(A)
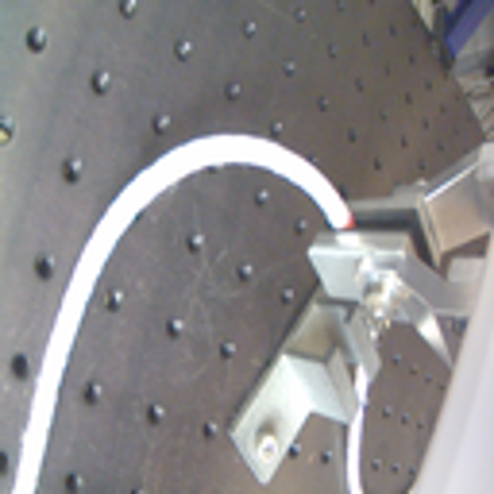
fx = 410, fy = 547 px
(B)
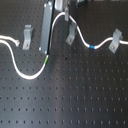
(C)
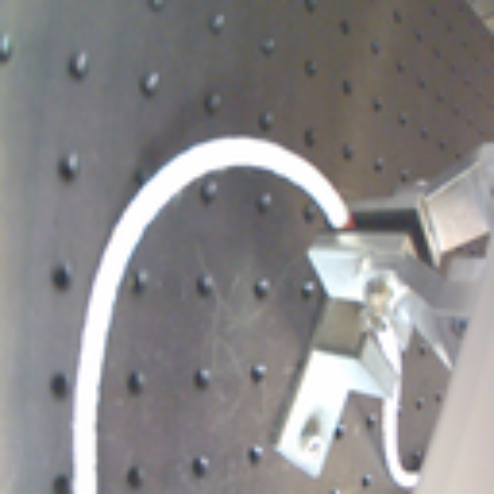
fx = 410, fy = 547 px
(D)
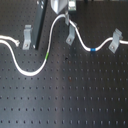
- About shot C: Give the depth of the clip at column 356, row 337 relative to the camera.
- roughly 16.2 cm
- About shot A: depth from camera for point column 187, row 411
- roughly 14.8 cm
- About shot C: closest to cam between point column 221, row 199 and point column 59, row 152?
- point column 59, row 152
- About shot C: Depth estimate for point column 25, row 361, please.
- roughly 11.1 cm
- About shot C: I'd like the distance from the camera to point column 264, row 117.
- roughly 16.6 cm
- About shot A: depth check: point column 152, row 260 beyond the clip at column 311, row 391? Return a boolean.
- false
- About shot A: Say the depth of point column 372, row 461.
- roughly 21.7 cm
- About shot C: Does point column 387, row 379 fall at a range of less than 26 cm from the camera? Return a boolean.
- true
